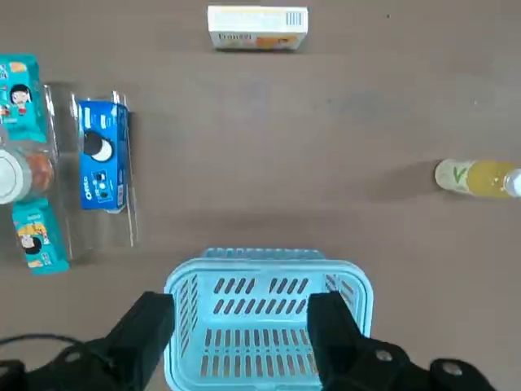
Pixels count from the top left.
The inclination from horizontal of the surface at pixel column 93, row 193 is 4°.
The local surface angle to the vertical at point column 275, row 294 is 89°.
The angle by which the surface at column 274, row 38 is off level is 90°.
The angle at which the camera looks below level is 80°.
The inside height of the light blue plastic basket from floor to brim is 17.8 centimetres.
